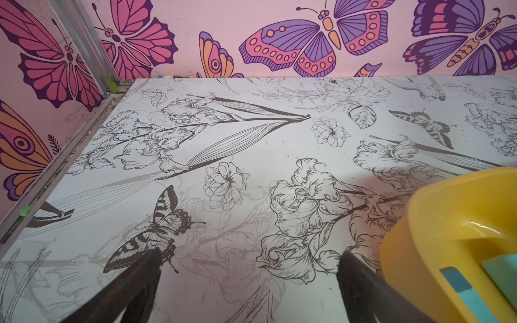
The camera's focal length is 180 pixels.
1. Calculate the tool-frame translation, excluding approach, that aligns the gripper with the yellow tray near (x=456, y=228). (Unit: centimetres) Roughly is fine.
Right by 20 cm, then down by 5 cm.
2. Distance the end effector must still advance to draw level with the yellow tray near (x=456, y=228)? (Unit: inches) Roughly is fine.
Approximately 3 in.
